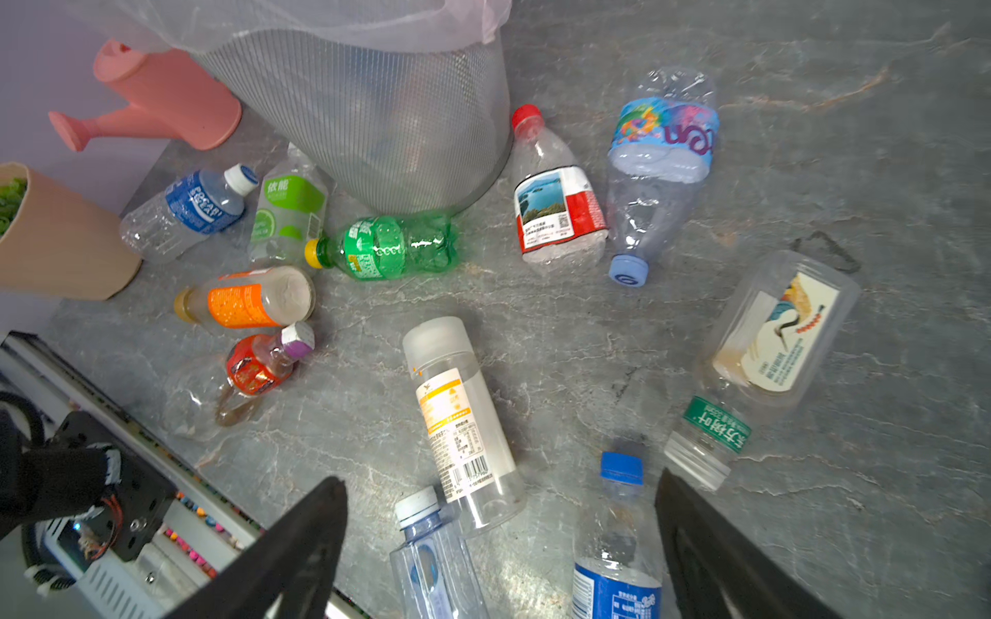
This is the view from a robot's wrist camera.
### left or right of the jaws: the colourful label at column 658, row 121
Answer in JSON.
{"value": "right"}

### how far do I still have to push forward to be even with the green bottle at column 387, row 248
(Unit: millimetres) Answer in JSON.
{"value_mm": 252}

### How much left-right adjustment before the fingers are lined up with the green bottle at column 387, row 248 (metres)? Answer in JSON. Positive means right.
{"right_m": -0.108}

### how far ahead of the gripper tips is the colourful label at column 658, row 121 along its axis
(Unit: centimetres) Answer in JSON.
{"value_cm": 28.4}

